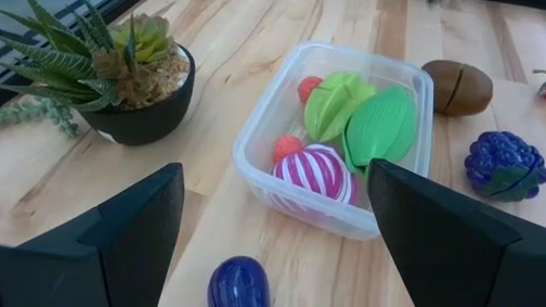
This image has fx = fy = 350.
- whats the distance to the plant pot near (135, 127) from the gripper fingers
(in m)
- Something like 0.182 meters.
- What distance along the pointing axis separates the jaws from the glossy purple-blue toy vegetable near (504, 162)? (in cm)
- Estimated 12.7 centimeters.
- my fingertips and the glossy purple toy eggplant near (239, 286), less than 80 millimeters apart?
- no
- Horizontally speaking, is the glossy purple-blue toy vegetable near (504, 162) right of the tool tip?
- yes
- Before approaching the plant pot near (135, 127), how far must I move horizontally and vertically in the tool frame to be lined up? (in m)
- The sideways and vertical offset from the gripper's axis to the plant pot near (135, 127) is 0.091 meters left and 0.044 meters down.
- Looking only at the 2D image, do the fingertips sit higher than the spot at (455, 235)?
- Yes.
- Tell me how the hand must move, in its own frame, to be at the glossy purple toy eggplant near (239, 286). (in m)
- Move 0.011 meters left, 0.098 meters down and 0.051 meters forward.
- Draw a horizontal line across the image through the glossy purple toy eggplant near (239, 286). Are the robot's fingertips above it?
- Yes.
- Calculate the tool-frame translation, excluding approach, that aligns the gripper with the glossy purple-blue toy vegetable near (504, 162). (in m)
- Shift 0.177 meters right and 0.061 meters down.
